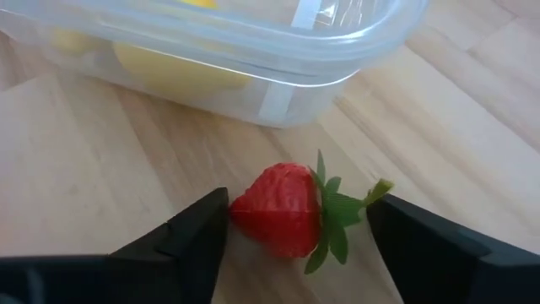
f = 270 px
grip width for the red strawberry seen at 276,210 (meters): 0.028
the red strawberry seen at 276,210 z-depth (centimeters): 8.3
